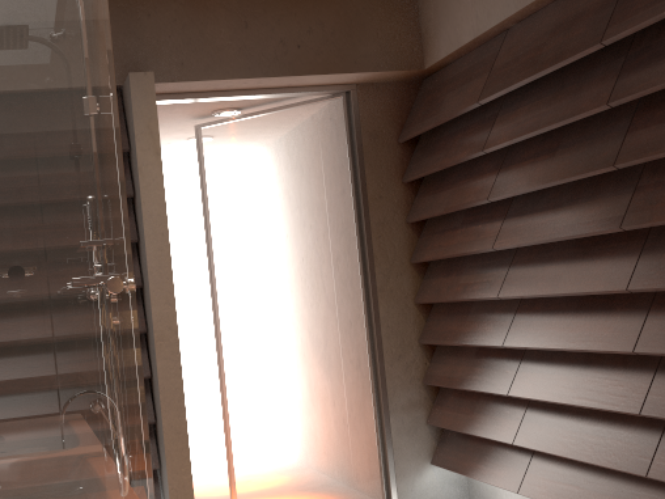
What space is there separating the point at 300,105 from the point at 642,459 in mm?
2661

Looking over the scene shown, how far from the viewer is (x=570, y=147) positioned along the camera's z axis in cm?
397

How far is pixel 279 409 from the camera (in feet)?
18.8

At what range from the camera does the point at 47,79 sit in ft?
9.48

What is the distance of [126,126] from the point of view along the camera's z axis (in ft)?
16.2

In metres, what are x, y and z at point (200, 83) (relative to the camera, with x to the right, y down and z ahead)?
(-0.57, -0.72, 5.05)

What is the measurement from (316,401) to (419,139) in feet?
4.43

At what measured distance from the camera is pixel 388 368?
5399 millimetres

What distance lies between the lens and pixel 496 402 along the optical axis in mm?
4787

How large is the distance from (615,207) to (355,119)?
2.00 m

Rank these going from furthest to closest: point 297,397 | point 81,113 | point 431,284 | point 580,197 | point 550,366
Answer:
point 297,397, point 431,284, point 550,366, point 580,197, point 81,113

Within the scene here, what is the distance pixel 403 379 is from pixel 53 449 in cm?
278

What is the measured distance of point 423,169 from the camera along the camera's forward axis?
520 centimetres

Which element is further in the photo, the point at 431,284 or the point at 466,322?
the point at 431,284

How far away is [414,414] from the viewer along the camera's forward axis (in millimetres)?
5420

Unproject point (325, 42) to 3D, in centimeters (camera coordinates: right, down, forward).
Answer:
(-3, -92, 516)

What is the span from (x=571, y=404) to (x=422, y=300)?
1.45 meters

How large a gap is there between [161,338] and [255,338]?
1.22 metres

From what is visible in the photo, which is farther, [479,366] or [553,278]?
[479,366]

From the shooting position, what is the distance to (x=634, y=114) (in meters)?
3.61

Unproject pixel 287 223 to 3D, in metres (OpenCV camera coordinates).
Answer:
(-0.22, -0.13, 5.68)

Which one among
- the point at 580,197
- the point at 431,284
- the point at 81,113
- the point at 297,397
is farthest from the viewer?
the point at 297,397

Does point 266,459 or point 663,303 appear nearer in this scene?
point 663,303
